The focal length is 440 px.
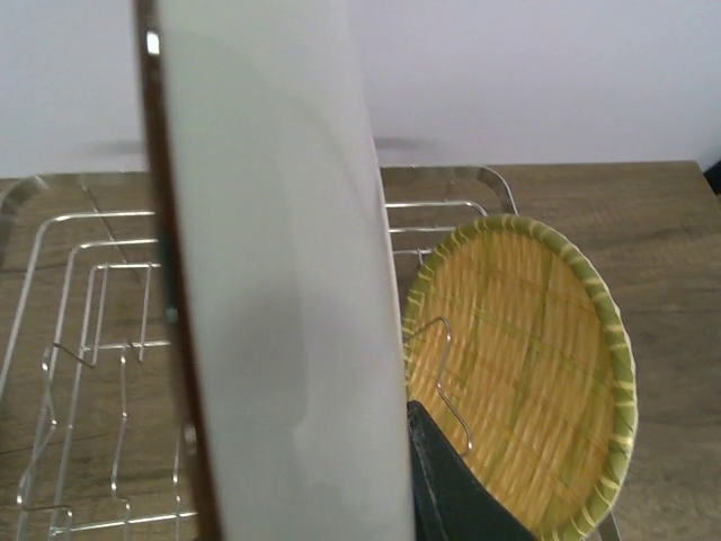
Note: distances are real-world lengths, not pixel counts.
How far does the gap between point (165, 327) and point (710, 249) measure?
0.510 meters

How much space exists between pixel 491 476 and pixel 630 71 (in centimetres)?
33.8

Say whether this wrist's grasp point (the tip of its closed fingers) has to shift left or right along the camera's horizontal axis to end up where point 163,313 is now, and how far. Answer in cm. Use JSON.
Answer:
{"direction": "left", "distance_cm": 15.0}

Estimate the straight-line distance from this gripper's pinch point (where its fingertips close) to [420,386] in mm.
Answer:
222

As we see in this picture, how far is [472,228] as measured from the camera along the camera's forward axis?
263 millimetres

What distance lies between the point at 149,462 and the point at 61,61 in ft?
0.901

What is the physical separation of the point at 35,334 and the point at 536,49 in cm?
43.0

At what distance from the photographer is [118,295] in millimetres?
341

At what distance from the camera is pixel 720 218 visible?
0.451 metres

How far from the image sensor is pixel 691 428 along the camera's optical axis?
0.350 m

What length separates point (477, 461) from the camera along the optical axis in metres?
0.254

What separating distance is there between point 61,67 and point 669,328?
522 mm

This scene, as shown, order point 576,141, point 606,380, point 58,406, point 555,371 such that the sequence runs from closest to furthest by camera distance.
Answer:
point 606,380, point 555,371, point 58,406, point 576,141

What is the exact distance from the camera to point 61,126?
33.7 centimetres

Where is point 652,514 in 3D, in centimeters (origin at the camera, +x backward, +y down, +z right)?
(-31.9, 17.9, 21.6)

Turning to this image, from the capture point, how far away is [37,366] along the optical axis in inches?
12.26

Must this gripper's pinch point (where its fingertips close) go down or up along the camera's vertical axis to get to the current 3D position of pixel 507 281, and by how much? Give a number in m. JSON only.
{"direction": "up", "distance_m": 0.028}

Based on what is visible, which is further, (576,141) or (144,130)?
(576,141)

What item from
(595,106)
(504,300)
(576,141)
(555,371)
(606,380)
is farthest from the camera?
(576,141)

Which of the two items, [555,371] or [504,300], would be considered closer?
[555,371]

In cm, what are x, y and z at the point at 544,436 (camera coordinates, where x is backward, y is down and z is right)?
(-21.8, 8.3, 9.3)

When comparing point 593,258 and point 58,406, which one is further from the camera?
point 593,258

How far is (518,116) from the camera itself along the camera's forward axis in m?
0.391

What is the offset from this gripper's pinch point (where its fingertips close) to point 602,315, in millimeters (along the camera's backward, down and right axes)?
(-88, -16, 101)

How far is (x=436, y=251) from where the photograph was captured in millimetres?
294

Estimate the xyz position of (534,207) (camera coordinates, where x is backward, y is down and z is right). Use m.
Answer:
(-0.429, -0.061, 0.172)

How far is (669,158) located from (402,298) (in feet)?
1.160
